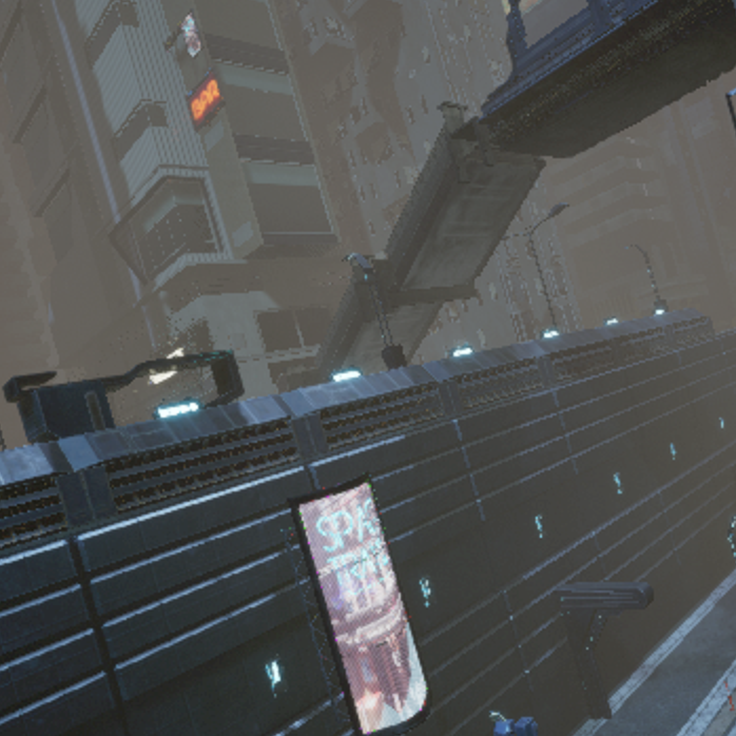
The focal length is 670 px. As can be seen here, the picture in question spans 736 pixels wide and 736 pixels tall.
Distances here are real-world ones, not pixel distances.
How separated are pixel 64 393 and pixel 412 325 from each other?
1701 cm

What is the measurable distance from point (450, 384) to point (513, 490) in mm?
4414

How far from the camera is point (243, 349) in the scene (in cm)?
4103

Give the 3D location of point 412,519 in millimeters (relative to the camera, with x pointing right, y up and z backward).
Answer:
(1408, -4649, -20215)

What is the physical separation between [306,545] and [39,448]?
6449 mm

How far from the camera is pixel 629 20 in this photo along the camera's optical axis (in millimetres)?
17962

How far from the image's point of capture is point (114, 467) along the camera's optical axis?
16.1m

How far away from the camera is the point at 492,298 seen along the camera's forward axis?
1962 inches

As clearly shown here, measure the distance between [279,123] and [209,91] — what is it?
4.44 meters

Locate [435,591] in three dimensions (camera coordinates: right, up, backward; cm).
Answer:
(214, -694, -2035)

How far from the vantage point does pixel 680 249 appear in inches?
2884

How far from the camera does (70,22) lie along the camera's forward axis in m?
46.3

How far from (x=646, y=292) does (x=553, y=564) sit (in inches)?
2008

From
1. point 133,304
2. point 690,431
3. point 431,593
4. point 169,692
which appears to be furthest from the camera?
point 133,304

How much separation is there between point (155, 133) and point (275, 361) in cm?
1447

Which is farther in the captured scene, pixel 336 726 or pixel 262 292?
pixel 262 292

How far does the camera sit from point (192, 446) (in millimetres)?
17278

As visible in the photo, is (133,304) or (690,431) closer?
(690,431)

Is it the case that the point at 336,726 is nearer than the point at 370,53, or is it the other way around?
the point at 336,726

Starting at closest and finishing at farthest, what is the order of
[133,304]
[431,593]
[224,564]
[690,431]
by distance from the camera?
[224,564] < [431,593] < [690,431] < [133,304]

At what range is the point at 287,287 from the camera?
145 feet

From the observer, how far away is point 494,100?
22116 millimetres

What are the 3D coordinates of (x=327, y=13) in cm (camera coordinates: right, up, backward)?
(-278, 2767, -5578)
